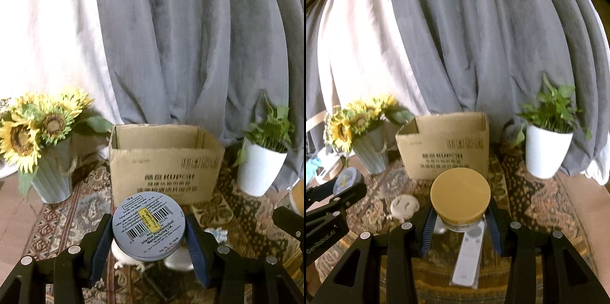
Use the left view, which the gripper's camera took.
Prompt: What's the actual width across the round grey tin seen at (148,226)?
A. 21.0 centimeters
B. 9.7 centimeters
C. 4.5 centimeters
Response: C

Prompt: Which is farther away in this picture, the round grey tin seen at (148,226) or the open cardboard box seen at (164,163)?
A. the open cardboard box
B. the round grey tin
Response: A

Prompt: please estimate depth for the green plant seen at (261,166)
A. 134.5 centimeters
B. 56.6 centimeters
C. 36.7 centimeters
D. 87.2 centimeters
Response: C

